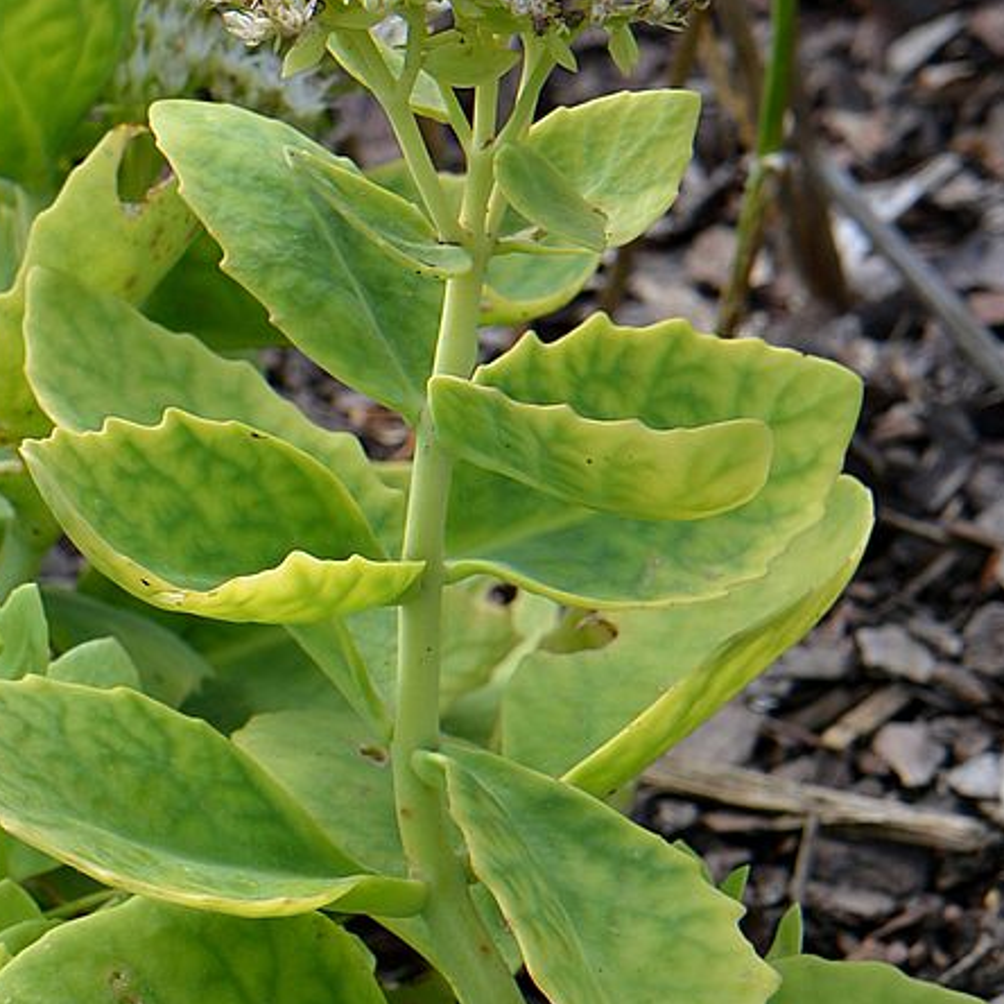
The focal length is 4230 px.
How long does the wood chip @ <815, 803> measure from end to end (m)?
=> 0.070 m
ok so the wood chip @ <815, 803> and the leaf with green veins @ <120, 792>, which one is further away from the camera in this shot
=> The wood chip
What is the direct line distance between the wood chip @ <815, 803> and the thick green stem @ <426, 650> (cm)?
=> 20.1 cm
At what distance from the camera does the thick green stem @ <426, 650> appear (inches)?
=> 26.2 in
